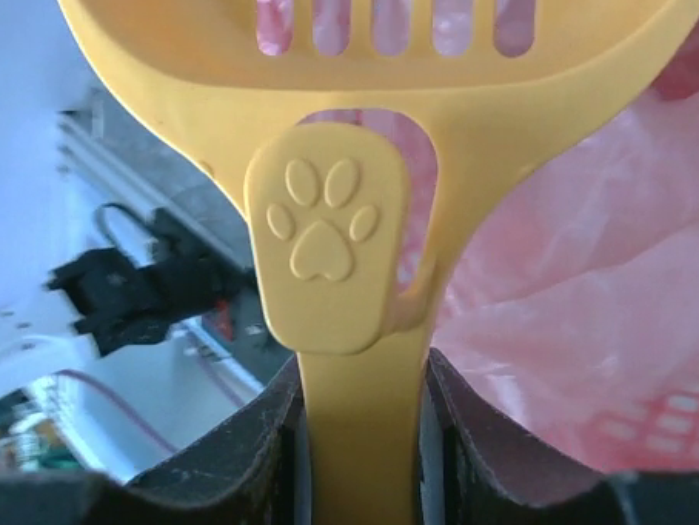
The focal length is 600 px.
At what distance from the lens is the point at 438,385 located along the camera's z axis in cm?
11.3

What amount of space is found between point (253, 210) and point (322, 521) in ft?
0.18

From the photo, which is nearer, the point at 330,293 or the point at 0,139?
the point at 330,293

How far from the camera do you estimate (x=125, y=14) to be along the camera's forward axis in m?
0.10

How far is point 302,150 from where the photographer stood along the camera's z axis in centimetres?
7.8

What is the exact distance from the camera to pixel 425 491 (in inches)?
4.26

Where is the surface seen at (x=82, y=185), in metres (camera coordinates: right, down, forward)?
(-0.336, -0.097, 0.775)

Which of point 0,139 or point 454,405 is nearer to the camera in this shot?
point 454,405

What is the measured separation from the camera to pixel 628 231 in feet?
0.55

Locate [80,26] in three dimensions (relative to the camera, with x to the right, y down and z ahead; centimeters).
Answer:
(-3.9, -3.5, 9.1)

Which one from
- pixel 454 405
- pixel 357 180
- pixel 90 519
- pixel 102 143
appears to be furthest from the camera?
pixel 102 143

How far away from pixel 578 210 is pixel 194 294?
46.7 cm

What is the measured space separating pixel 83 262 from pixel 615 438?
486mm

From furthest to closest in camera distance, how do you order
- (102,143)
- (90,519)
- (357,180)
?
(102,143) → (357,180) → (90,519)

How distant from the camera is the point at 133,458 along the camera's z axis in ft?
2.79

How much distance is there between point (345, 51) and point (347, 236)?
3.8 cm

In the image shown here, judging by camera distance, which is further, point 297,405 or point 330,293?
point 297,405

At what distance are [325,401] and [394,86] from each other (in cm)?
5.0

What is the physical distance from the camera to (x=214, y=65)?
0.10m

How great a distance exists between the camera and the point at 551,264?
0.17 m

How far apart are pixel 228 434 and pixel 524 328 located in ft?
0.31

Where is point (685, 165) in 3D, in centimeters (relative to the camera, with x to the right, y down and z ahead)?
(10.3, -3.0, 18.0)

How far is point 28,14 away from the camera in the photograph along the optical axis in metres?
0.67
